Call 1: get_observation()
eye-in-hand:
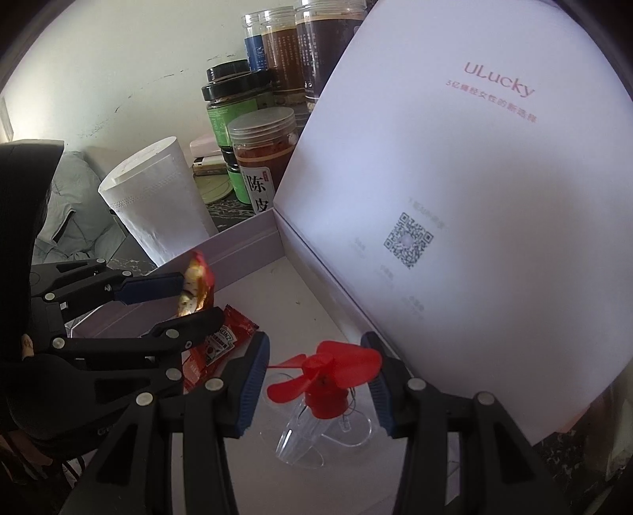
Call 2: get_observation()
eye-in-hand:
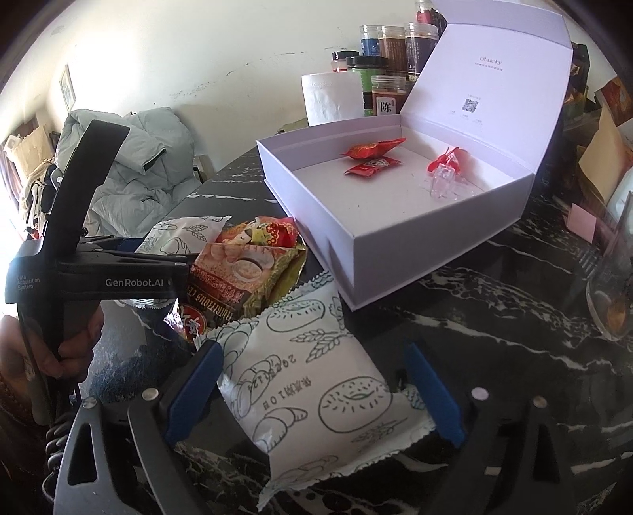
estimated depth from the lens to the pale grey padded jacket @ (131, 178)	55.6 centimeters
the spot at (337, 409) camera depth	7.4 centimeters
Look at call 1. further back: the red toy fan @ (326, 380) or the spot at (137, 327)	The spot at (137, 327)
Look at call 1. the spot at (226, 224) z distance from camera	27.0 centimeters
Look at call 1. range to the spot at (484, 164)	7.0 centimeters
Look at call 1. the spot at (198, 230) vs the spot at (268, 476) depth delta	6.0 centimeters
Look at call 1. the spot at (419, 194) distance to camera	9.4 centimeters
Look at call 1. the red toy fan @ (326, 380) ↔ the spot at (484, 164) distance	10.8 centimeters
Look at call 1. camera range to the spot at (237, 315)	18.6 centimeters
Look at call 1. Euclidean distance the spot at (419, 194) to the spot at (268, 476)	18.4 centimeters
